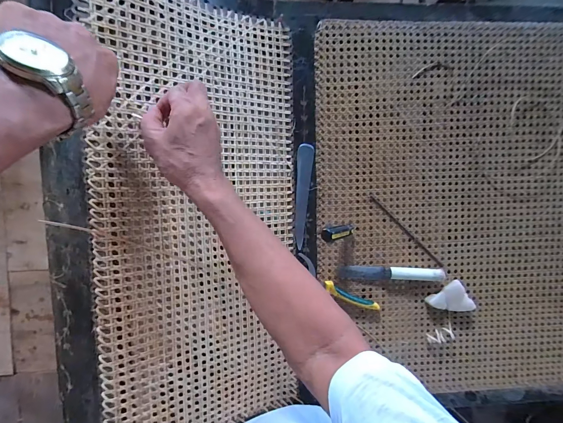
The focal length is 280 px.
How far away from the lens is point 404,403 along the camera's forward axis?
22.5 cm

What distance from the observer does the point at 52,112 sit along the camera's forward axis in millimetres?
202

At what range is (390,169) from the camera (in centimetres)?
51.2

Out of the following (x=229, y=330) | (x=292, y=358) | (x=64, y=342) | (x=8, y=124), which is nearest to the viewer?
(x=8, y=124)

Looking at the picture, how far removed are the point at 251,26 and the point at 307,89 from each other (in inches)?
5.36

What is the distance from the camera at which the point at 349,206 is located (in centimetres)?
51.5

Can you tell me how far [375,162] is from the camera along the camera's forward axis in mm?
511

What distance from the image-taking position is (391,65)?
19.76 inches

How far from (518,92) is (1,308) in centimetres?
178.0

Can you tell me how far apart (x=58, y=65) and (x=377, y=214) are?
0.47 meters

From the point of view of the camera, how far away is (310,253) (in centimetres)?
51.5

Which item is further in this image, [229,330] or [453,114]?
[453,114]

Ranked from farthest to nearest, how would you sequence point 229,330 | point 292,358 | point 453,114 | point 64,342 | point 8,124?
point 453,114
point 229,330
point 64,342
point 292,358
point 8,124

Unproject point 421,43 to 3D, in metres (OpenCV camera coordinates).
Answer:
(0.248, -0.298, 0.502)

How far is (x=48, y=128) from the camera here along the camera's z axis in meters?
0.20

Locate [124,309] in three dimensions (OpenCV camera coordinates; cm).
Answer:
(-20.9, 13.0, 37.7)

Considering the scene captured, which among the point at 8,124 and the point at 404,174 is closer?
the point at 8,124

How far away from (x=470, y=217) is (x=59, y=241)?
654mm

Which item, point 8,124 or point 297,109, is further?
point 297,109

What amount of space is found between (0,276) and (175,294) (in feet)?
3.92

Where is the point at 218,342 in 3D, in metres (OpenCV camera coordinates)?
(-0.102, 0.210, 0.453)

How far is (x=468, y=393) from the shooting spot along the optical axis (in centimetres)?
54.1

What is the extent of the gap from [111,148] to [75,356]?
0.900 ft
